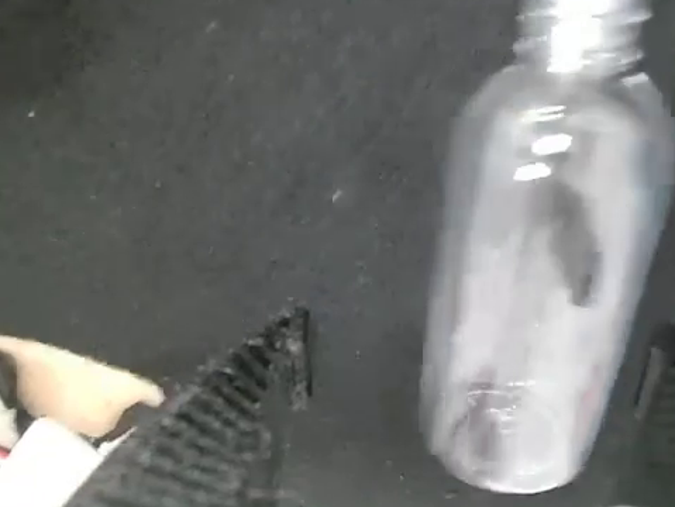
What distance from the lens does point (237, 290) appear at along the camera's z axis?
0.566ft

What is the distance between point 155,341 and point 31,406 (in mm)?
50

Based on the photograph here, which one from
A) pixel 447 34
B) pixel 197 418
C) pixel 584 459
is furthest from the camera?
pixel 584 459

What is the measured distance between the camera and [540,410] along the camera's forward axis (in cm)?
17.5

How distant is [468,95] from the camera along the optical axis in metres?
0.142

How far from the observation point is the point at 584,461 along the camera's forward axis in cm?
18.6

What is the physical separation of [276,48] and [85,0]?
0.043 metres

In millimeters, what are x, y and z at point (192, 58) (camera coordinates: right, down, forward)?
(-33, -44, 145)

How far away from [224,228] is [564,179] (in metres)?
0.084

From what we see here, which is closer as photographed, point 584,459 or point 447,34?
point 447,34

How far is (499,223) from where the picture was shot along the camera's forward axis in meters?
0.153

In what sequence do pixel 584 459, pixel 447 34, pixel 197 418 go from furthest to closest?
1. pixel 584 459
2. pixel 447 34
3. pixel 197 418

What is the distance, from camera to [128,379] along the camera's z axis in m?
0.190

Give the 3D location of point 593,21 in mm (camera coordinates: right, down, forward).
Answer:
(54, -49, 131)

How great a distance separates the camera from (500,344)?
0.551 feet

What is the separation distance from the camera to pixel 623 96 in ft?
0.450

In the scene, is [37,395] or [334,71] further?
[37,395]

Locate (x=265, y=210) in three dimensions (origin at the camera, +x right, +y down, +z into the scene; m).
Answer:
(-0.018, -0.011, 0.161)

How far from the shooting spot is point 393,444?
0.630ft

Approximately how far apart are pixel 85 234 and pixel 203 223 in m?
0.032

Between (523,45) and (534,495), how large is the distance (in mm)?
134
